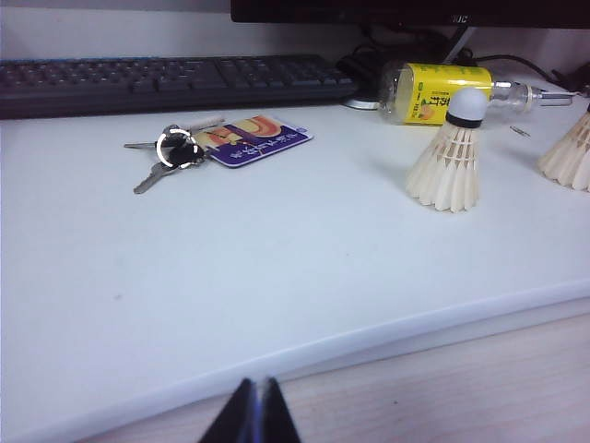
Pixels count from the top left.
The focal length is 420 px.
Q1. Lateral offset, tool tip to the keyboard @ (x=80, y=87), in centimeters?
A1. For the keyboard @ (x=80, y=87): 21cm to the left.

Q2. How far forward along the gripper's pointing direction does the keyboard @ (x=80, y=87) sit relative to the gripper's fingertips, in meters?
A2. Approx. 0.36m.

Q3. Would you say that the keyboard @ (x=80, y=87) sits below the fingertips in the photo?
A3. No.

